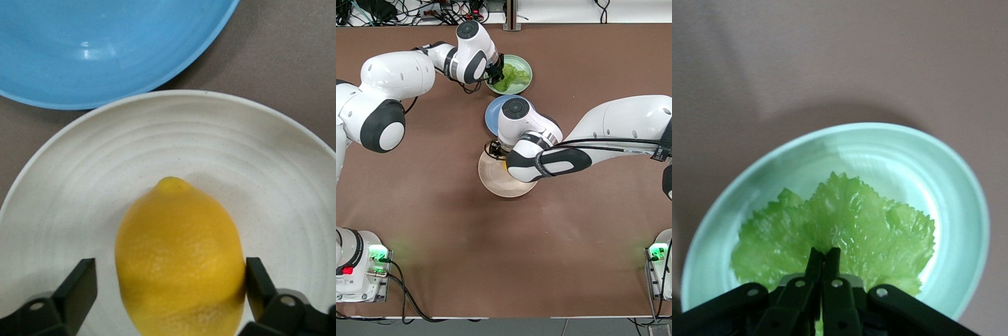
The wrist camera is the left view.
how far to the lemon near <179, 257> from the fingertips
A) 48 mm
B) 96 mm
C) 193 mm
A
